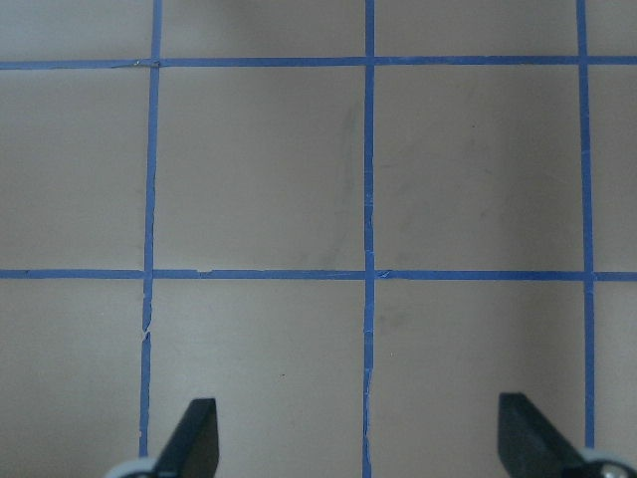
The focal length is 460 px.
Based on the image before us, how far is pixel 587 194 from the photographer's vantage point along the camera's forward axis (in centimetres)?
49.9

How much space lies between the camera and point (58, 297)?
508 mm

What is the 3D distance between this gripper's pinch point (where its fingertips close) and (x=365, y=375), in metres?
0.349

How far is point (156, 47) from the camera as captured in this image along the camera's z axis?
0.519 metres

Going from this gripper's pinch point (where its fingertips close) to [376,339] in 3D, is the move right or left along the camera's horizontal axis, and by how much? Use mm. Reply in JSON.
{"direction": "right", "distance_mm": 49}

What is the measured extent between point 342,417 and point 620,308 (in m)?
0.319

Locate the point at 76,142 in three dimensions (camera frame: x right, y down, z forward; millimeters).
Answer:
(-273, -110, 516)

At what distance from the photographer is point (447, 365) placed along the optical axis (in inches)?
19.48

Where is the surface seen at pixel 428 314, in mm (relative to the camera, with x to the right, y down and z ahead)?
(117, 79, 498)

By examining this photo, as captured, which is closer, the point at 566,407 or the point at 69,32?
the point at 566,407

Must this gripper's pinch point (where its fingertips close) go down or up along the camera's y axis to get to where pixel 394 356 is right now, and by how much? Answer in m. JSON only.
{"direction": "down", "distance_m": 0.066}

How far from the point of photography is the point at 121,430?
50.0 centimetres

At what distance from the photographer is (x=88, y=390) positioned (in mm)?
502

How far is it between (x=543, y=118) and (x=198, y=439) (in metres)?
0.506

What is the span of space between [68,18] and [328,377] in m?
0.500

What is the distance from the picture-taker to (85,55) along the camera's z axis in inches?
20.51

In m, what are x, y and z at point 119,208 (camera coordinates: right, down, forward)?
(-0.221, -0.036, 0.511)

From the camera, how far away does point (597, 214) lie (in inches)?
19.59

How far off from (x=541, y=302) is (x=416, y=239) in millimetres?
150

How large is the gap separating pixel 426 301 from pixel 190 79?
0.358m

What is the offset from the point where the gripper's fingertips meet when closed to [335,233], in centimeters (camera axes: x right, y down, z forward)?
(0.5, -6.6, 34.4)

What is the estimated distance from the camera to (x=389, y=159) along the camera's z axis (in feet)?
1.662

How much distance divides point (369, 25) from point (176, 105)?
233 mm
